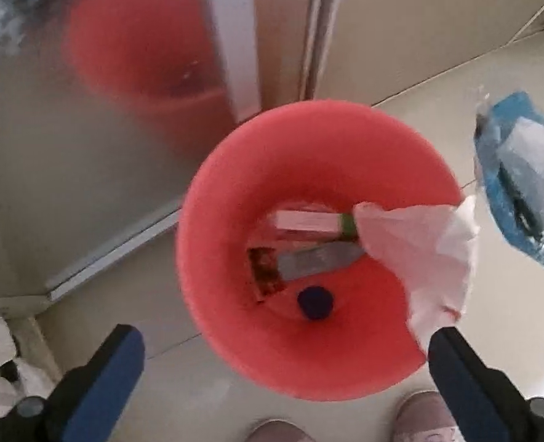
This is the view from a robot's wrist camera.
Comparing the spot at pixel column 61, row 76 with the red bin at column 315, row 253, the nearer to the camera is the spot at pixel column 61, row 76.
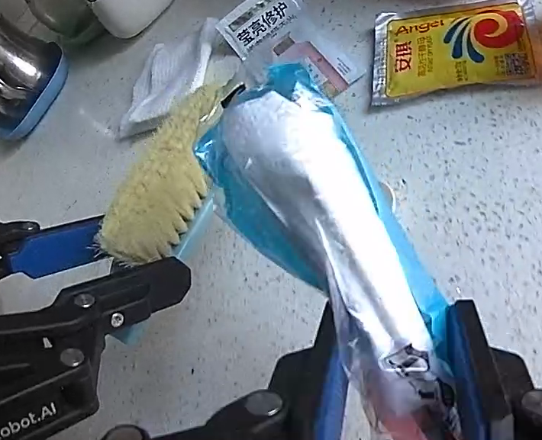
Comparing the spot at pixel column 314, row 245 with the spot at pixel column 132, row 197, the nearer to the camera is the spot at pixel column 314, row 245.
